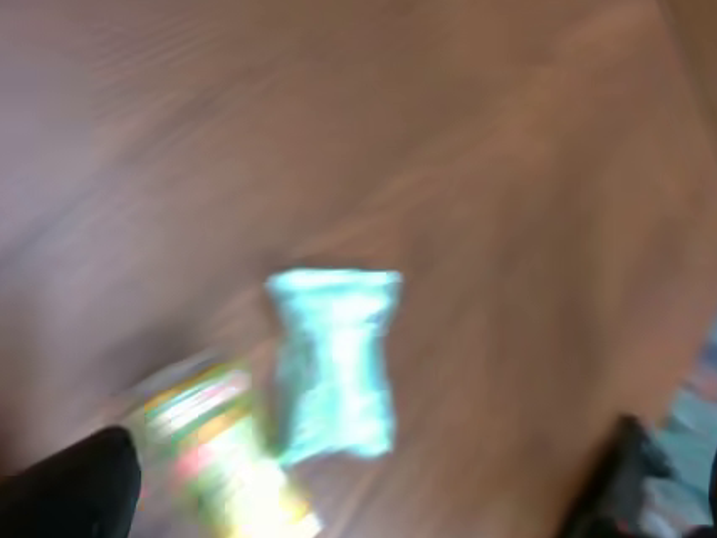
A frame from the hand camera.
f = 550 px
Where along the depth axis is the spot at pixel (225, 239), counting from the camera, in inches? 14.2 in.
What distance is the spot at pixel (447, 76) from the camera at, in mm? 463 mm.
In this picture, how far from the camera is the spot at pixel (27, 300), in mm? 308 mm.
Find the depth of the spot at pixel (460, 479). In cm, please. 44.9 cm.
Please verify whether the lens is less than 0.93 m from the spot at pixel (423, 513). Yes.
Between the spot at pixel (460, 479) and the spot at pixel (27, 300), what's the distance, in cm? 33.7 cm.
